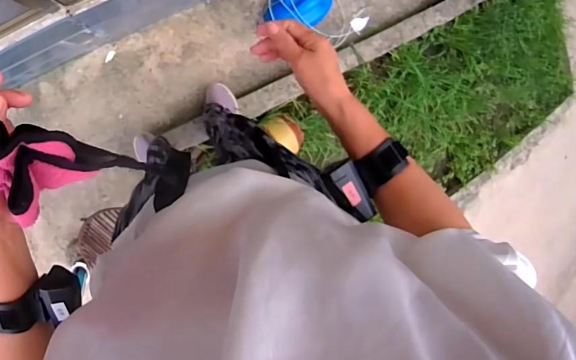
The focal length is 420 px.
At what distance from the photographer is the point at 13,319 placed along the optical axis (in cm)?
28.7

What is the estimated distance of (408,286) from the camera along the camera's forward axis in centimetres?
26.2

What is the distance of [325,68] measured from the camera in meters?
0.427

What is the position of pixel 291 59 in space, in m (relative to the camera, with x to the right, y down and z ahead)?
(0.006, -0.129, 0.440)

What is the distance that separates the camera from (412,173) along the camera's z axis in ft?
1.387

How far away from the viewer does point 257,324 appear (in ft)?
0.732

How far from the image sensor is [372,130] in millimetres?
433

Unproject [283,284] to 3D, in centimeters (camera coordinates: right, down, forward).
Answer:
(0.0, 6.3, 24.7)

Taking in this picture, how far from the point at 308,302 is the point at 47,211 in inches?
53.85

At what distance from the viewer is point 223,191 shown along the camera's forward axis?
38.3 centimetres

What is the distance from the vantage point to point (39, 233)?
51.12 inches

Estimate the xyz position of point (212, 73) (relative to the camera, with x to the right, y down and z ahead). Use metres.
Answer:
(-0.247, -0.356, 1.338)

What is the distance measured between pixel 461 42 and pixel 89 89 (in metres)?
1.463

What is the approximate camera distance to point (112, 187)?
1338 mm
